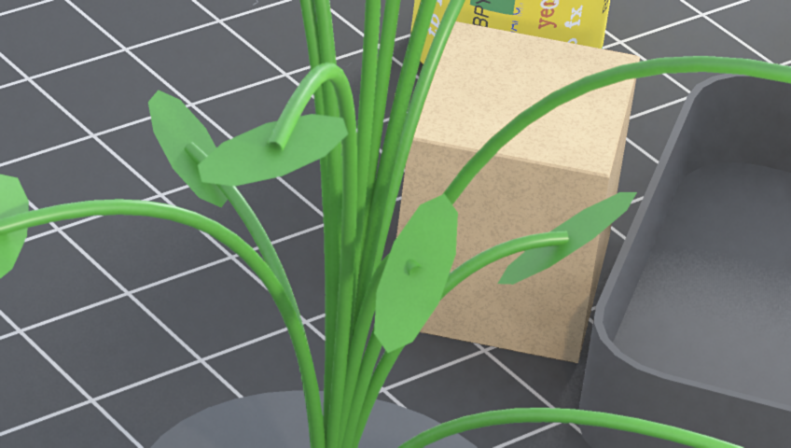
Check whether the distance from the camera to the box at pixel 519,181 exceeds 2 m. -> no
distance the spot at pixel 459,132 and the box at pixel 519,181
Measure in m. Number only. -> 0.03
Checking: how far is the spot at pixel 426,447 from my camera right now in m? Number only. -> 1.04
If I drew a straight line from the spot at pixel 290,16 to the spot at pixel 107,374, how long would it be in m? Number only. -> 0.26
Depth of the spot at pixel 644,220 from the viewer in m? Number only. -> 1.27
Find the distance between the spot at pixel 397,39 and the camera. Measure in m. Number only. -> 1.44
